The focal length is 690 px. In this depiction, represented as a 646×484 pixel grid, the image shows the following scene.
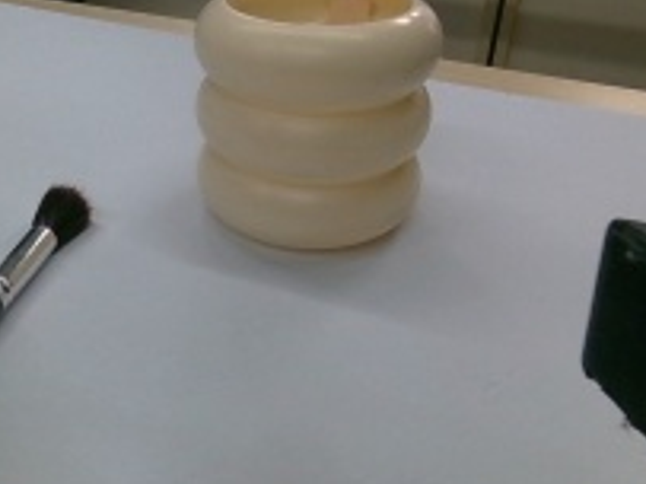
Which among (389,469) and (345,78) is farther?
(345,78)

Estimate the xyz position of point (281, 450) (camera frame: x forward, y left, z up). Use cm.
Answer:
(22.0, 1.4, -6.4)

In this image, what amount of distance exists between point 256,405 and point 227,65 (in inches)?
5.09

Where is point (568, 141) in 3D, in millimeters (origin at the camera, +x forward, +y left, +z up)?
(421, -135, 58)

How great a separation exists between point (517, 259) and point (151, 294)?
0.515 feet

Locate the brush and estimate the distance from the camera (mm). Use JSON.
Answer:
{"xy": [11, 272], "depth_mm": 260}

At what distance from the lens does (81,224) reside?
299mm

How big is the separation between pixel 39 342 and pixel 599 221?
25.8cm

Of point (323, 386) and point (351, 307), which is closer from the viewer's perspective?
point (323, 386)

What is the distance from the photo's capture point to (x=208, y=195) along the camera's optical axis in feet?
1.03

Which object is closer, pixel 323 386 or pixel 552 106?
pixel 323 386

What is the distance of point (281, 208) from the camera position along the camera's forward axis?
0.959 feet

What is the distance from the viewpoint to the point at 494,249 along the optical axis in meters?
0.32

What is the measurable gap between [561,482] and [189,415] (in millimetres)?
112

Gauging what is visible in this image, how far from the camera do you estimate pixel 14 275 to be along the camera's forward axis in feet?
0.85

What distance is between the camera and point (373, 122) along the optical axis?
27.9cm

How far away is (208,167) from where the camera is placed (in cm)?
31.0

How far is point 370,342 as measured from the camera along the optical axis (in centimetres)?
26.5
